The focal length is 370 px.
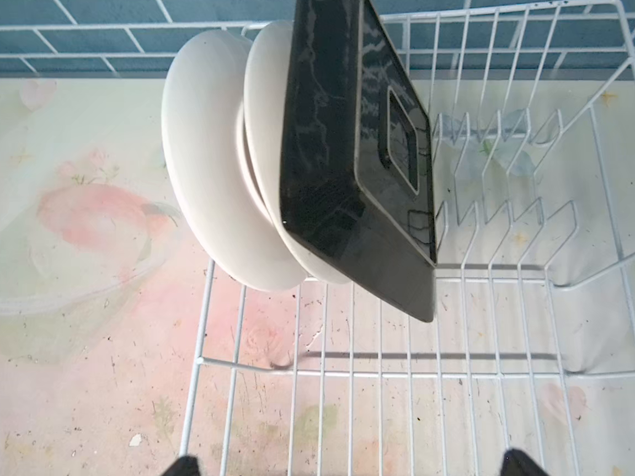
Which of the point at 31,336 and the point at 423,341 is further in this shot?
the point at 31,336

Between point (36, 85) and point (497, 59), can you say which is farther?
point (36, 85)

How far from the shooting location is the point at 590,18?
1.311 feet

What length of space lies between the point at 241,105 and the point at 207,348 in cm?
22.5

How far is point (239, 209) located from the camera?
27.4 centimetres

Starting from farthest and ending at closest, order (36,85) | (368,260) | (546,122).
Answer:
(36,85)
(546,122)
(368,260)

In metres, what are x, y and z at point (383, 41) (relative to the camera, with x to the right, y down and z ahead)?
(0.048, -0.131, 0.271)

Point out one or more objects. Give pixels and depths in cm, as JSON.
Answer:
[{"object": "black plate", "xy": [340, 143], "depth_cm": 19.9}]

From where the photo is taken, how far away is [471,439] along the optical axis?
30.9cm

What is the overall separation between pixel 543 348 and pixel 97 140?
0.559 m

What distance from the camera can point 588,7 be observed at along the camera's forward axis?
0.391 meters

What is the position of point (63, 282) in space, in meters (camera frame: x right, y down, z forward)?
(-0.282, 0.047, 0.432)

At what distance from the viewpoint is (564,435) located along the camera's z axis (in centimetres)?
30.0

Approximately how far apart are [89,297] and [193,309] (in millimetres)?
122

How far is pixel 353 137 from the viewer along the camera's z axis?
0.208 m

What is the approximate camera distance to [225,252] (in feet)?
0.892

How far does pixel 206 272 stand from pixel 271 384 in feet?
0.440

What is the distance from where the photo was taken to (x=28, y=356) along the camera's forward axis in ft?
1.334
